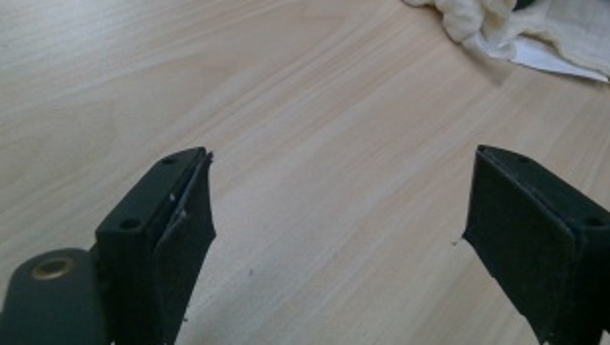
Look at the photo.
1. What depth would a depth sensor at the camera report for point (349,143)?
approx. 193 mm
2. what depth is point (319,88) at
approx. 208 mm
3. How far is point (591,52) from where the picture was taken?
approx. 266 mm
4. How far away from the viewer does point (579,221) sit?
approx. 69 mm
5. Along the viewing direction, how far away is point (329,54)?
approx. 223 mm
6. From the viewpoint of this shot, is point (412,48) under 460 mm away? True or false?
true
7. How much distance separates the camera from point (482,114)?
approx. 222 mm
